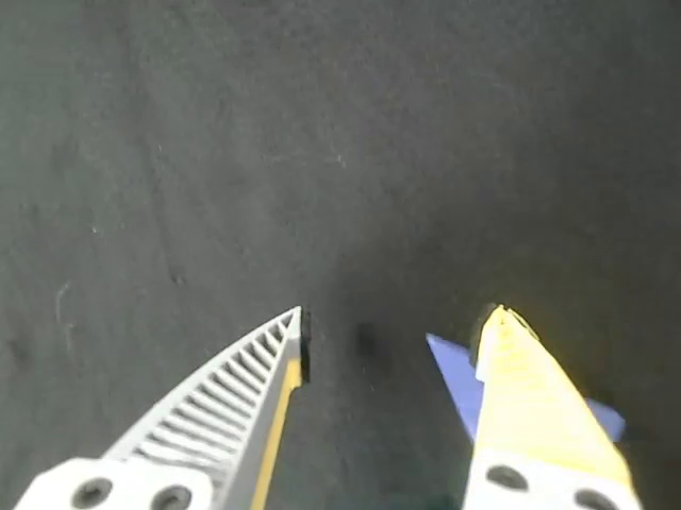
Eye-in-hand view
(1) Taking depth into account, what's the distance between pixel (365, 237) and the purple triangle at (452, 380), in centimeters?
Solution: 4.3 centimeters
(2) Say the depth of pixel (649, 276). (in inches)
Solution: 4.4 inches
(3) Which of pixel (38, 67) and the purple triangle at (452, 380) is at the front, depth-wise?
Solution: the purple triangle at (452, 380)
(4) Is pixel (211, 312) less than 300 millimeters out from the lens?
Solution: yes
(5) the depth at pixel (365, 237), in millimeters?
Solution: 130 millimeters
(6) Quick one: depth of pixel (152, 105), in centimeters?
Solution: 14.7 centimeters
